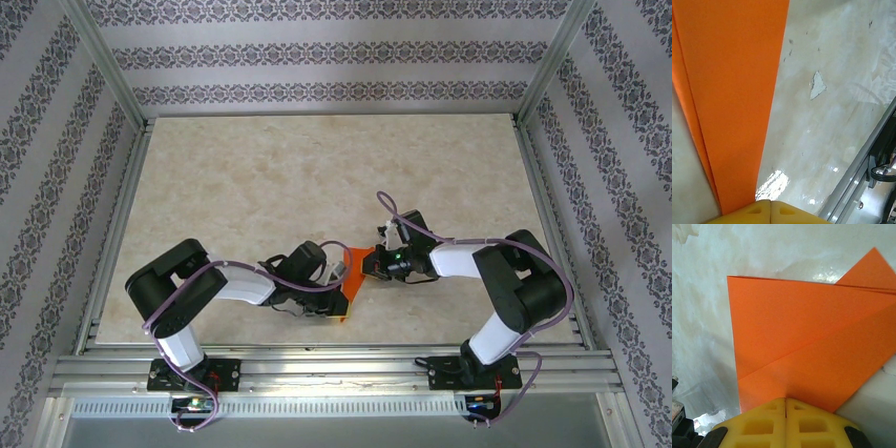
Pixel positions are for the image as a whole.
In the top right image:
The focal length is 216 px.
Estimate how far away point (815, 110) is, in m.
0.111
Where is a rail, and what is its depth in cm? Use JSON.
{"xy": [855, 172], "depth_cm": 21.7}
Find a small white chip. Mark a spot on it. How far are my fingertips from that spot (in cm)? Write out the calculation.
Where the fingertips would meet: pixel (770, 211), depth ≈ 9.4 cm
Small white chip: pixel (817, 84), depth ≈ 10.5 cm
Forward = object depth − fingertip depth = 10.5 − 9.4 = 1.1 cm
Right of the fingertips ≈ 2.3 cm
Down from the fingertips ≈ -5.8 cm
Distance = √(forward² + right² + down²) = √(1.1² + 2.3² + (-5.8)²) = 6.3 cm
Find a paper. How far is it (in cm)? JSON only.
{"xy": [728, 81], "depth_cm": 6.1}
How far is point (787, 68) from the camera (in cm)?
8.3
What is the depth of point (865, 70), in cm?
15.3
